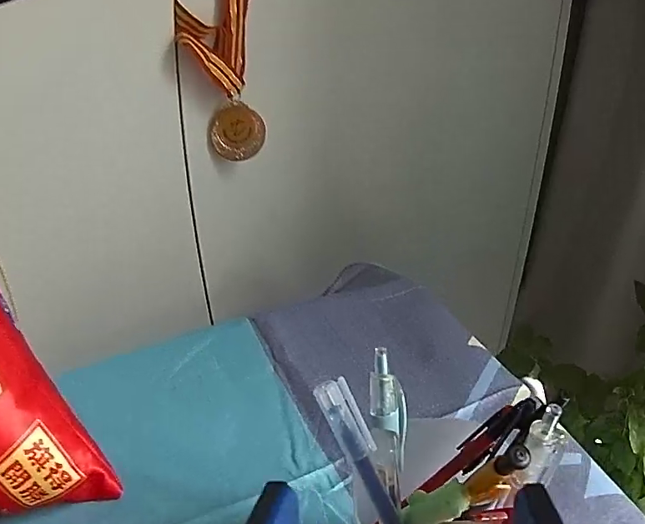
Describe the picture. A medal on a striped ribbon hangs on a pale cabinet-like surface, above teal and grey fabric, with a cluster of pens, a shiny red item with gold markings and some green leaves around it.
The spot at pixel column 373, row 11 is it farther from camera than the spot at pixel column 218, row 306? no
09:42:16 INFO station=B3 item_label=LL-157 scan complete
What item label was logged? The logged item label was LL-157.
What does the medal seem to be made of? Bronze- or gold-toned metal
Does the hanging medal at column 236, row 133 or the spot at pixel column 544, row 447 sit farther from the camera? The hanging medal at column 236, row 133 is the farther one.
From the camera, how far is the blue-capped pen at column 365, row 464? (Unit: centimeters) Close to 18 cm.
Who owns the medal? I can't tell from the photo who owns the medal.
